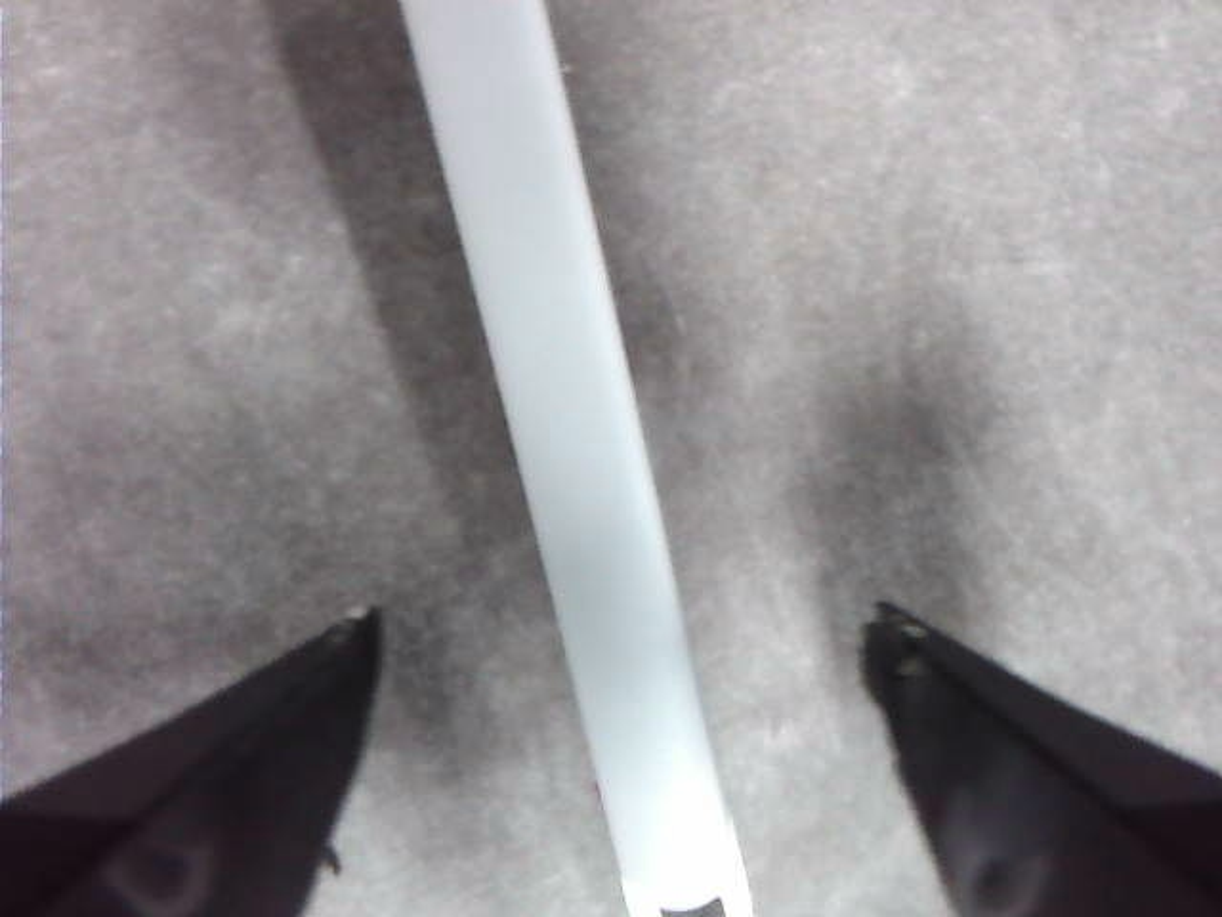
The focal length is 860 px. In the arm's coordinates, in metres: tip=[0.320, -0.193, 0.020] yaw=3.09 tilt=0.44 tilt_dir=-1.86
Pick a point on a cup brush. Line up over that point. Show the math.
Cup brush: pixel (571, 459)
Going straight down, the gripper lands at: (625, 635)
Gap right in the picture ≈ -0.009 m
Gap up in the picture ≈ 0.026 m
Picture right, in the arm's axes = (cos(yaw), sin(yaw)) = (cos(3.09), sin(3.09)) = (-0.999, 0.052)
Picture up, in the arm's axes = (-sin(yaw), cos(yaw)) = (-0.052, -0.999)
Move = gap right · picture right + gap up · picture up = -0.009 · (-0.999, 0.052) + 0.026 · (-0.052, -0.999) = (0.008, -0.026) m
Target = tip + move = (0.320, -0.193) + (0.008, -0.026) = (0.328, -0.219) m
Distance to move = √(0.008² + (-0.026)²) = 0.027 m
Lined up before moving (within 0.02 m)? 0.027 ≥ 0.02, so no
